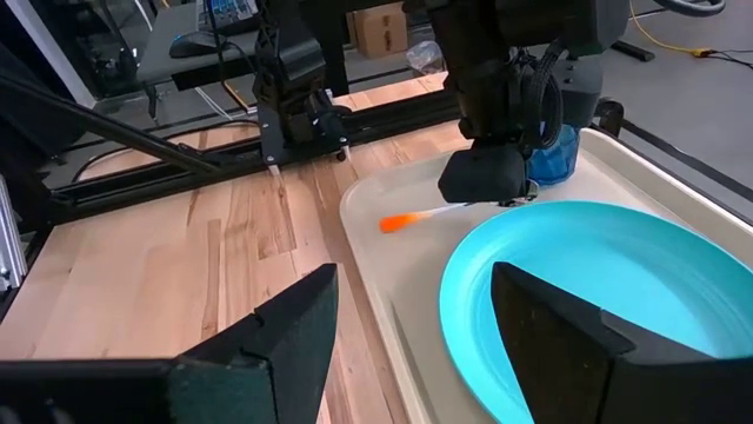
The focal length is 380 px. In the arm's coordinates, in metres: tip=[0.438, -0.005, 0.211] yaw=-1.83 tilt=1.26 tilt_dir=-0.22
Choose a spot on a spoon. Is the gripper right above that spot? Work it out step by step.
Spoon: pixel (426, 217)
Going straight down, the gripper lands: below the image
Error right in the image: about 0.012 m
Error up in the image: about 0.266 m
Image right, in the arm's axes = (cos(yaw), sin(yaw)) = (cos(-1.83), sin(-1.83)) = (-0.256, -0.967)
Image up, in the arm's axes = (-sin(yaw), cos(yaw)) = (0.967, -0.256)
Move = error right * image right + error up * image up = 0.012 * (-0.256, -0.967) + 0.266 * (0.967, -0.256) = (0.254, -0.080) m
Goal = tip + move = (0.438, -0.005) + (0.254, -0.080) = (0.692, -0.085) m
Distance to move = sqrt(0.254^2 + (-0.080)^2) = 0.266 m
Lined up (within 0.02 m)? 0.266 >= 0.02, so no
